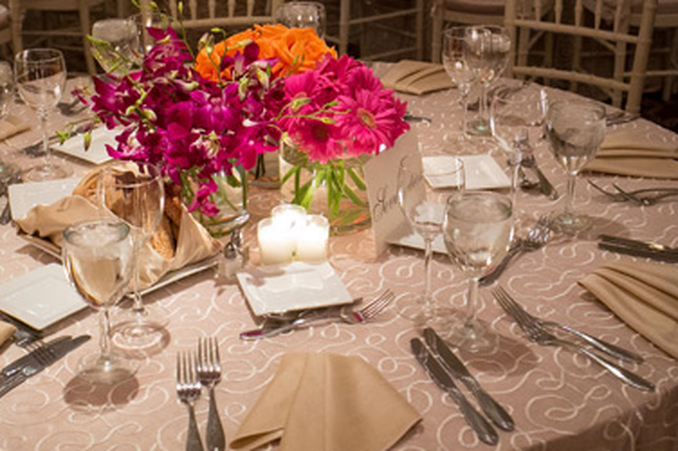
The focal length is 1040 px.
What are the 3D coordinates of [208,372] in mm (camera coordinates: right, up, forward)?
(-164, -185, 1296)

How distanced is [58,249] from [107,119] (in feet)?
0.73

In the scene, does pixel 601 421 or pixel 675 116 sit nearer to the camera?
pixel 601 421

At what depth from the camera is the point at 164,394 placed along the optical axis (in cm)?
127

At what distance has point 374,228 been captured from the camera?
159cm

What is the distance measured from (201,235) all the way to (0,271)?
31 cm

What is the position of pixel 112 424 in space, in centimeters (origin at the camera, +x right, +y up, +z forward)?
(-27, -24, 121)

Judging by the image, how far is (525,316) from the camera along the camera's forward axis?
1442 millimetres

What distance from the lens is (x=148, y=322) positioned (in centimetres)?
142

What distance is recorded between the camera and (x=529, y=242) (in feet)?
5.41

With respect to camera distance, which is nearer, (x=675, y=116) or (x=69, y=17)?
(x=675, y=116)

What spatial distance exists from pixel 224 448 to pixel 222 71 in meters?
0.58

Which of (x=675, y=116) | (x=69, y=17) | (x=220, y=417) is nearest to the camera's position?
(x=220, y=417)

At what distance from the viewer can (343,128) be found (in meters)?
1.53

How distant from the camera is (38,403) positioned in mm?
1244

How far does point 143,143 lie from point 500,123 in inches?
27.0

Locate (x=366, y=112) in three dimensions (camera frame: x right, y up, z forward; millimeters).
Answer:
(41, 167, 1536)

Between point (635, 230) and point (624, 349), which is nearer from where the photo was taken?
point (624, 349)

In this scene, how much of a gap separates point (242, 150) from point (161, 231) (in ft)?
0.59

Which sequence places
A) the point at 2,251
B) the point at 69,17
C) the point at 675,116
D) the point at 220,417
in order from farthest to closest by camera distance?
1. the point at 69,17
2. the point at 675,116
3. the point at 2,251
4. the point at 220,417

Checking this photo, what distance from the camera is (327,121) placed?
1.51 m

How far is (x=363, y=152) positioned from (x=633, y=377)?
0.50 meters

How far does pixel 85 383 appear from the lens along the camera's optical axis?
1.28 metres
